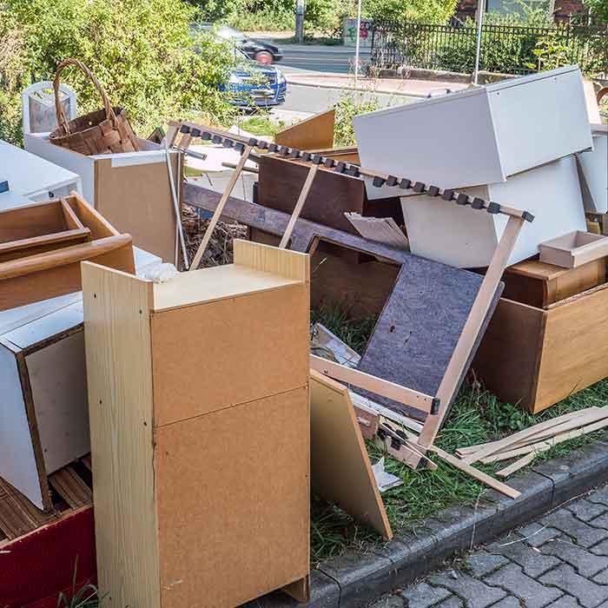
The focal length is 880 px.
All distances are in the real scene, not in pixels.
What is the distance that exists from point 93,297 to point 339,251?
95.1 inches

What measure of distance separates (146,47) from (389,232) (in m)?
4.59

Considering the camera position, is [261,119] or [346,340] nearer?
[346,340]

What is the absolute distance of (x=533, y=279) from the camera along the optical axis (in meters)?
3.81

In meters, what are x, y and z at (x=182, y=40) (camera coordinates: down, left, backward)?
(-2.40, 1.10, -8.02)

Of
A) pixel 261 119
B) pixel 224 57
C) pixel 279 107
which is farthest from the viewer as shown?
pixel 279 107

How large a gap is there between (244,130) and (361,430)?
6.61 meters

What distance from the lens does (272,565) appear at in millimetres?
2539

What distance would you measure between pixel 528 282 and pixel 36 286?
2153mm

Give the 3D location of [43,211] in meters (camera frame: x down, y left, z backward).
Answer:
(-0.31, 0.86, -2.93)

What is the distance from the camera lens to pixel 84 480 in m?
2.65

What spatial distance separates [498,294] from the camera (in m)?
3.69

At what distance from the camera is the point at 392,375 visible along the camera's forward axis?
3.87m

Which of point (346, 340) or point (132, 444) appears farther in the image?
point (346, 340)

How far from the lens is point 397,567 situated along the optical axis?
2.95 m

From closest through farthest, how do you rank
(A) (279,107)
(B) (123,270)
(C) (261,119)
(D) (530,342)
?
1. (B) (123,270)
2. (D) (530,342)
3. (C) (261,119)
4. (A) (279,107)

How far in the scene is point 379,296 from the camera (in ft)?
14.7

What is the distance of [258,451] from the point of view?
2426 millimetres

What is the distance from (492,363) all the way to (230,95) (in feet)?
17.0

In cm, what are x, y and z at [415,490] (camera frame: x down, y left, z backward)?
(70, -42, -333)

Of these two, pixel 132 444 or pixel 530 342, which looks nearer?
pixel 132 444

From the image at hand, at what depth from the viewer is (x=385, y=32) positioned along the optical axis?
71.4 ft

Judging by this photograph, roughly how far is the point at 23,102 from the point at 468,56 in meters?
16.3
